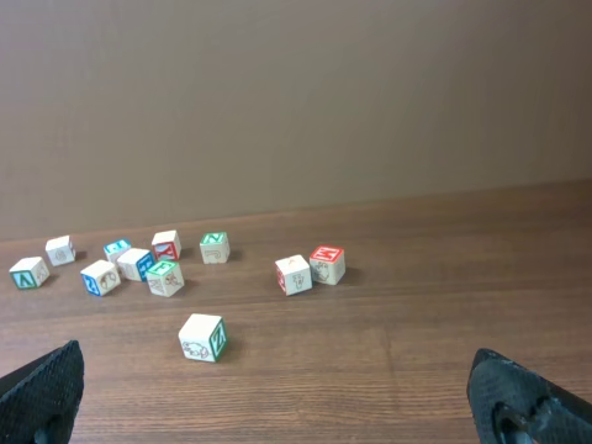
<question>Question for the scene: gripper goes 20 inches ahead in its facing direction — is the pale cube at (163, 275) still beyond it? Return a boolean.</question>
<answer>False</answer>
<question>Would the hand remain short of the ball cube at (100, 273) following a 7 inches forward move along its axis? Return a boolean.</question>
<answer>True</answer>
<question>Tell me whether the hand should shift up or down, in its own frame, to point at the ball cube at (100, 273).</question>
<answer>Down</answer>
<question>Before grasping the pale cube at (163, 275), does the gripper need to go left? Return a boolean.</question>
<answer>True</answer>
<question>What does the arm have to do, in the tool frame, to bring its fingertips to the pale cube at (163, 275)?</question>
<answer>Left by 5.1 inches, down by 6.8 inches and forward by 12.3 inches</answer>
